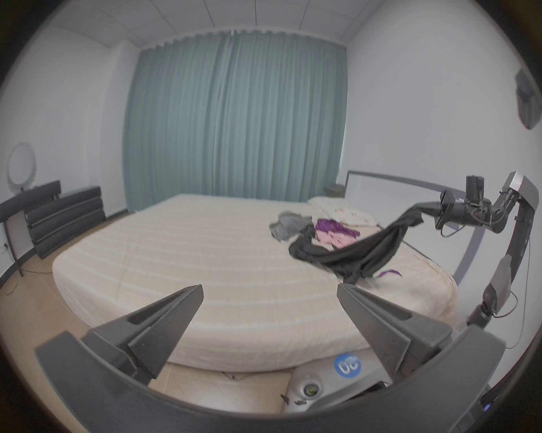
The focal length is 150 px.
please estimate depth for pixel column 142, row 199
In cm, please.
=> 185 cm
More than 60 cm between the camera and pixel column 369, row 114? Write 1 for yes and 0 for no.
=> 1
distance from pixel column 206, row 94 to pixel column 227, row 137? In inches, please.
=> 27 in
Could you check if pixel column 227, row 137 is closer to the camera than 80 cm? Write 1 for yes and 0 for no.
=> 0
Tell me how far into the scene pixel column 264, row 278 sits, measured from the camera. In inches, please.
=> 19 in
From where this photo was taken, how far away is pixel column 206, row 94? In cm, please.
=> 146 cm
